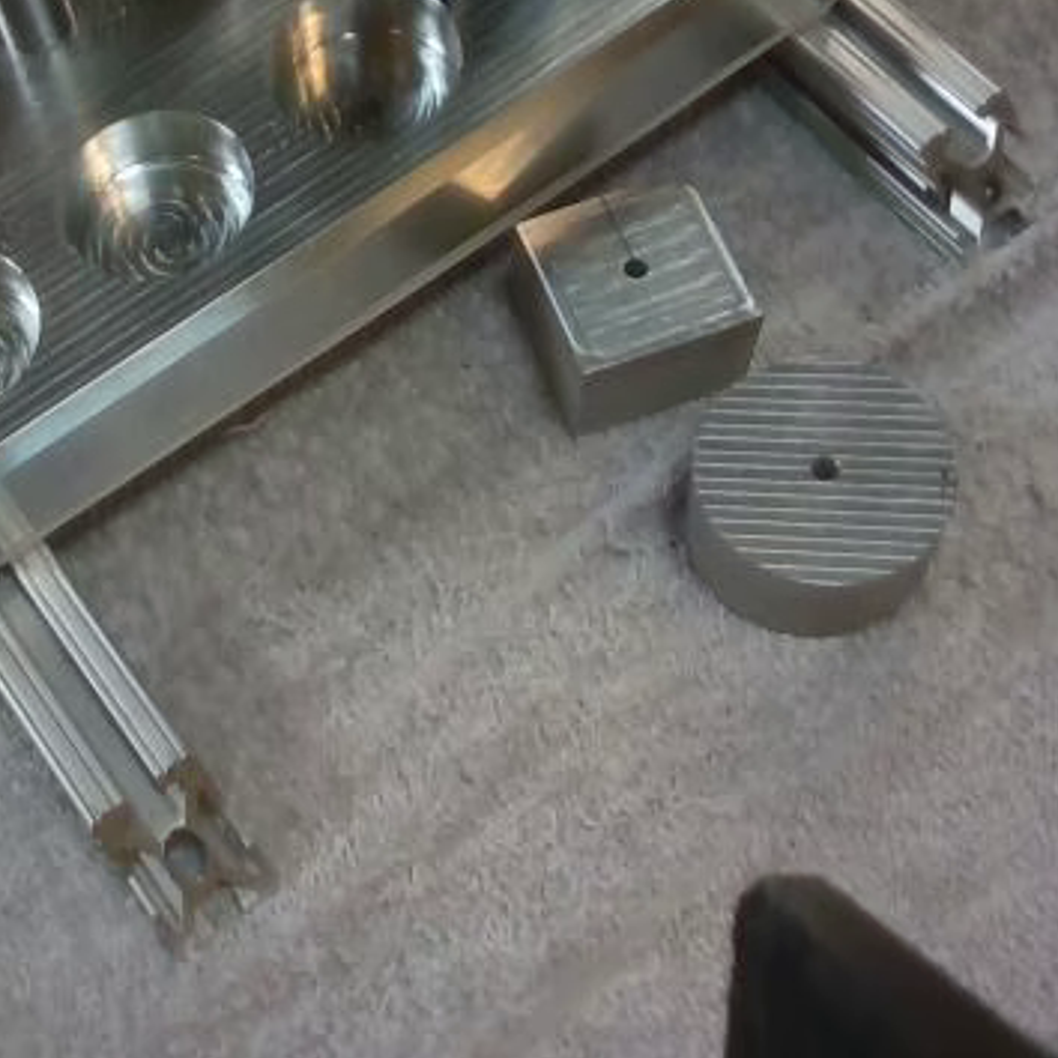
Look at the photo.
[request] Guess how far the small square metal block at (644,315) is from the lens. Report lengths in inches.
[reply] approximately 14.8 in
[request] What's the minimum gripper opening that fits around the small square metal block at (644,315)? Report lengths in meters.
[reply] approximately 0.044 m
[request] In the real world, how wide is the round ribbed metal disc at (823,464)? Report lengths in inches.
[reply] approximately 1.9 in
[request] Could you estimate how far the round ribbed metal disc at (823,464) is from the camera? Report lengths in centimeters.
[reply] approximately 35.6 cm
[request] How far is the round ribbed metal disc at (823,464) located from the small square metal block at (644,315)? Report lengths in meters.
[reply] approximately 0.047 m
